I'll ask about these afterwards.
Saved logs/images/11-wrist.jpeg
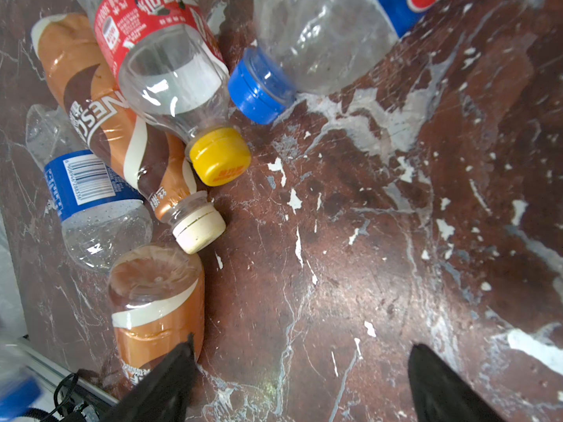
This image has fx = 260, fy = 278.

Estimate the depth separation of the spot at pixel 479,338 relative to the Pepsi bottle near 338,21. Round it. about 0.03 metres
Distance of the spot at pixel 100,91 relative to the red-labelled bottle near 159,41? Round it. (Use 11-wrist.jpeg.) about 0.07 metres
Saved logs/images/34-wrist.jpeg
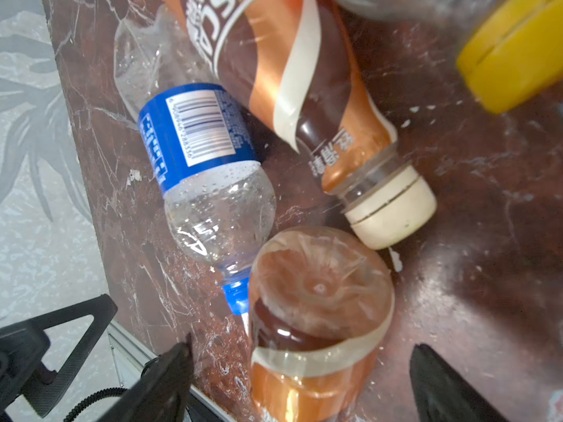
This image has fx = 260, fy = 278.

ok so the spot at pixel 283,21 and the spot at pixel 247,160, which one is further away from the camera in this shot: the spot at pixel 247,160
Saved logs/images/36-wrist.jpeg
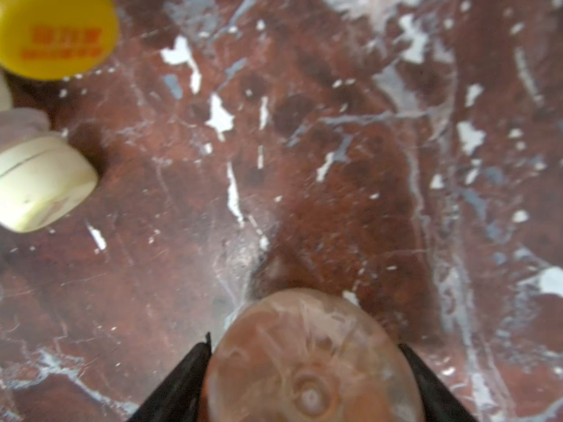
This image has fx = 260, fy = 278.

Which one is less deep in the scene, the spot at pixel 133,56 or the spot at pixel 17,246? the spot at pixel 133,56
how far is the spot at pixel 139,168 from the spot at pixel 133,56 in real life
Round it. about 0.04 metres
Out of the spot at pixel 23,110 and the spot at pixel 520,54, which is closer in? the spot at pixel 520,54
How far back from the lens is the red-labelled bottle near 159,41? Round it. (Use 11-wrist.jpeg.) about 0.13 metres
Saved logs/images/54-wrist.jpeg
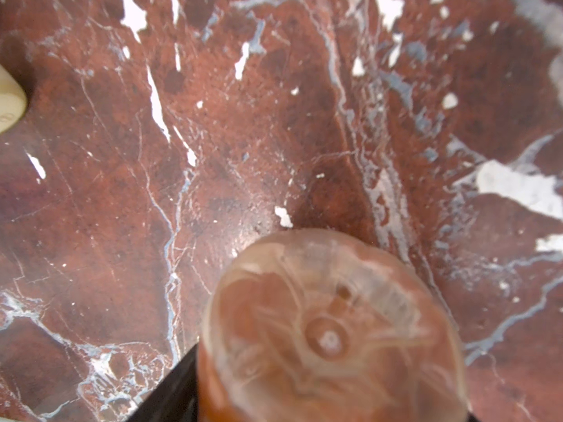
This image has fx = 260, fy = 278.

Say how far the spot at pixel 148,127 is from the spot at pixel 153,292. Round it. about 0.07 metres
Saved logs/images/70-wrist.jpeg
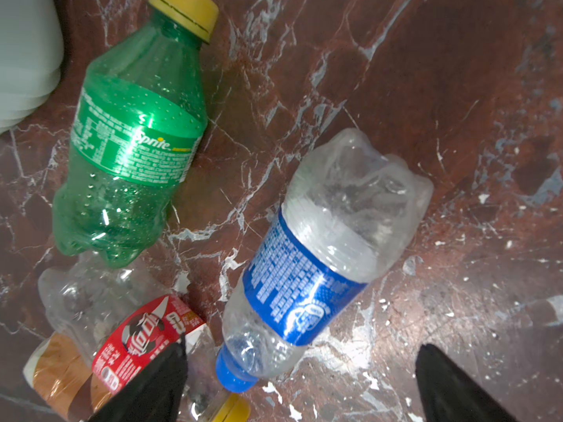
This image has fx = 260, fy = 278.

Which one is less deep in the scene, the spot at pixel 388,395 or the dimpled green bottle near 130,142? the dimpled green bottle near 130,142
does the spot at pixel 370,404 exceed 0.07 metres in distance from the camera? yes
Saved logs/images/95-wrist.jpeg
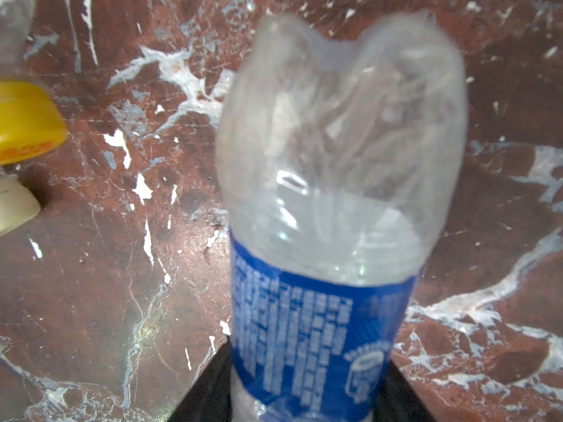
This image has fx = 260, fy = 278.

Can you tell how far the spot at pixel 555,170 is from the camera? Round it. about 0.09 metres
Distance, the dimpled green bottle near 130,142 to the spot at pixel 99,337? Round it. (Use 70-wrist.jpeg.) about 0.11 metres
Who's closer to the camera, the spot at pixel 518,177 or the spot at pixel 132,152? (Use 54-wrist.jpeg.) the spot at pixel 518,177
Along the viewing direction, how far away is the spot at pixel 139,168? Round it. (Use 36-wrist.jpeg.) about 0.11 metres
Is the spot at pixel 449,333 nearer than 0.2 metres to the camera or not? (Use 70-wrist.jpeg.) yes
